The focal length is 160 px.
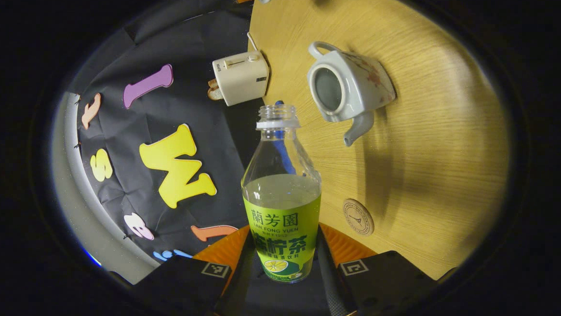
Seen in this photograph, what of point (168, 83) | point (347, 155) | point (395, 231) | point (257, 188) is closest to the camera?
point (257, 188)

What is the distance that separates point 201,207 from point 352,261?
2.232 feet

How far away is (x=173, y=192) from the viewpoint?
1.790 ft

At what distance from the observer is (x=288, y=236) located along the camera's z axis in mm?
85

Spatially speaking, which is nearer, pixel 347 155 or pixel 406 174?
pixel 406 174

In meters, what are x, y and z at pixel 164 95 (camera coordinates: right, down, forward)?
(-0.506, -0.315, 0.475)

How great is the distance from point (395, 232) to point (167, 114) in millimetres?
783

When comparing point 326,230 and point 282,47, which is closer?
point 326,230

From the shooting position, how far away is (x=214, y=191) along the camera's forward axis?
0.578 m

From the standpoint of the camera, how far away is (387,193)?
151 mm

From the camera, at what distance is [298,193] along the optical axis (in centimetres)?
8.3

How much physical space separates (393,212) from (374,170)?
7.0cm

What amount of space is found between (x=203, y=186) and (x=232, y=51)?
0.678m

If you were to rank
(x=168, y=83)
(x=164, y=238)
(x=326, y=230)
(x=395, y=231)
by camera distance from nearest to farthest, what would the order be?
(x=326, y=230) → (x=395, y=231) → (x=168, y=83) → (x=164, y=238)

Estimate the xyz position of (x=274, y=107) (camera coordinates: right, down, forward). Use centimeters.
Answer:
(-0.4, -3.5, 8.8)

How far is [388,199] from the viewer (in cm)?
15.0

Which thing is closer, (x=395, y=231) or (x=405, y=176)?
(x=405, y=176)

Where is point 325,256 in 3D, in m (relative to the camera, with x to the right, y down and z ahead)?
(0.028, 0.070, 0.075)

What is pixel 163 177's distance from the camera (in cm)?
52.8

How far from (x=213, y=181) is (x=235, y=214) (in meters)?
0.192

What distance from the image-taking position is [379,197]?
166 millimetres

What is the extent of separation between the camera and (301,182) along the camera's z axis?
86 millimetres

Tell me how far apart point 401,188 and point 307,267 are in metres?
0.133
